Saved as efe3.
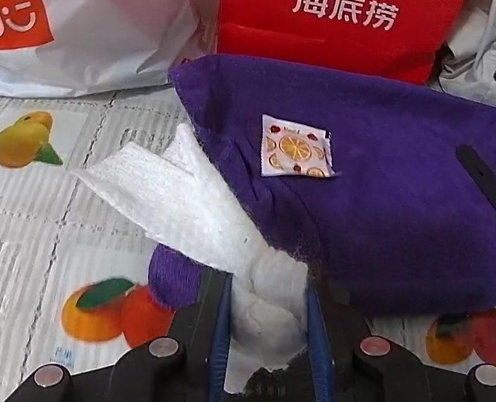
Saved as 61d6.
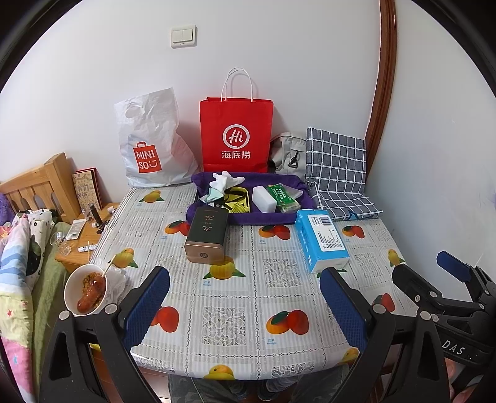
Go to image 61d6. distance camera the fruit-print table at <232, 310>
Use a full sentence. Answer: Looking through the camera, the fruit-print table at <232, 310> is about 32.9 centimetres away.
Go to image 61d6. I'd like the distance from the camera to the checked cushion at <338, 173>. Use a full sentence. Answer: The checked cushion at <338, 173> sits 60.1 centimetres from the camera.
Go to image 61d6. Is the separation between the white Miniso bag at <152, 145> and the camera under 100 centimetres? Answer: yep
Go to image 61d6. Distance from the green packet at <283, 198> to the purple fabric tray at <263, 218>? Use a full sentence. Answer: In the real scene, the purple fabric tray at <263, 218> and the green packet at <283, 198> are separated by 9.8 centimetres, point to point.
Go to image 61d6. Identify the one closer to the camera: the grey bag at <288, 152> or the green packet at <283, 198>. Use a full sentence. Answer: Comparing the grey bag at <288, 152> with the green packet at <283, 198>, the nearer to the camera is the green packet.
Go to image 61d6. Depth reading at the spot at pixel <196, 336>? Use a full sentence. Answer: The distance between the lens and the spot at pixel <196, 336> is 28.3 centimetres.
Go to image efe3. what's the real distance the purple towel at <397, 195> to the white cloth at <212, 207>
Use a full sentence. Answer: The 3D distance between the purple towel at <397, 195> and the white cloth at <212, 207> comes to 22.1 centimetres.
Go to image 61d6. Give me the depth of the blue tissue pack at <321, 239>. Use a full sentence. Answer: The blue tissue pack at <321, 239> sits 40.0 centimetres from the camera.
